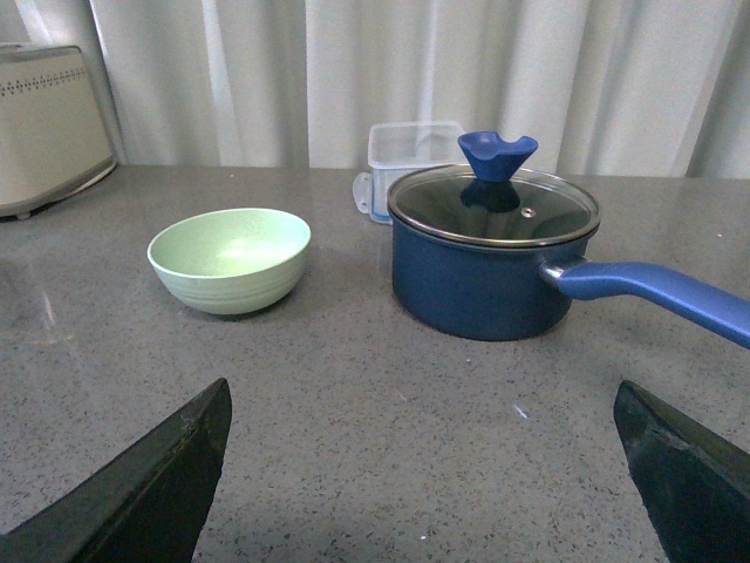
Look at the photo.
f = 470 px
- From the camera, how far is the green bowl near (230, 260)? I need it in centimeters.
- 44.5 centimeters.
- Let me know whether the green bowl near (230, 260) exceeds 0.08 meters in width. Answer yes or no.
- Yes.
